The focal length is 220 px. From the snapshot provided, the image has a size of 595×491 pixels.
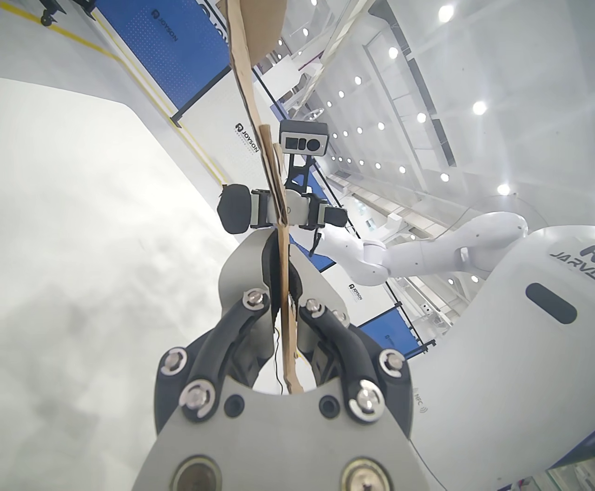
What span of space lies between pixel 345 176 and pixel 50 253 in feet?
27.494

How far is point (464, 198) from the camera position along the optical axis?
5.173 metres

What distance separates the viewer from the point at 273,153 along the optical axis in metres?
0.108

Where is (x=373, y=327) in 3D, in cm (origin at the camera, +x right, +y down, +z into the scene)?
(159.0, 139.4, 393.5)

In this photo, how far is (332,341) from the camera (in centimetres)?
7.3

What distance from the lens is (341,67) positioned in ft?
19.739

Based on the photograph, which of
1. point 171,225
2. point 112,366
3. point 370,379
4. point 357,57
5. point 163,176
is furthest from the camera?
point 357,57

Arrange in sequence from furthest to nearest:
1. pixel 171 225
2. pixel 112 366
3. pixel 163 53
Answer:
pixel 163 53 → pixel 171 225 → pixel 112 366

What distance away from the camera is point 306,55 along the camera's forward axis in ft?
17.699

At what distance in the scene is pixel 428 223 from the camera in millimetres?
6102

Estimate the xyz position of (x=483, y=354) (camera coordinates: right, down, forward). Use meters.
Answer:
(0.285, 0.149, 0.299)

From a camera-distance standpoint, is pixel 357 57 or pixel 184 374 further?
pixel 357 57

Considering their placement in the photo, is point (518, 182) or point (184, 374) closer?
point (184, 374)

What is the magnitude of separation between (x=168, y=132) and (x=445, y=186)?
620.9cm

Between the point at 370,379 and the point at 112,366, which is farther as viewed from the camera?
the point at 112,366

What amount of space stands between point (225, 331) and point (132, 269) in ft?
0.969

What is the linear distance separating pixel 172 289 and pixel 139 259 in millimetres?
68

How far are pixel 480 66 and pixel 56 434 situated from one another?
554.8 centimetres

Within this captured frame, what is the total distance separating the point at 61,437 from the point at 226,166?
10.438 feet

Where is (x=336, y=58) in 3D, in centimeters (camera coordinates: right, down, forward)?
(145.1, -530.5, 591.9)

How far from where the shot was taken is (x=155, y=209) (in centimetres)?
42.3

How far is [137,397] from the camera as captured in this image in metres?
0.218

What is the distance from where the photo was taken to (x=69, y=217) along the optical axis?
0.255 m
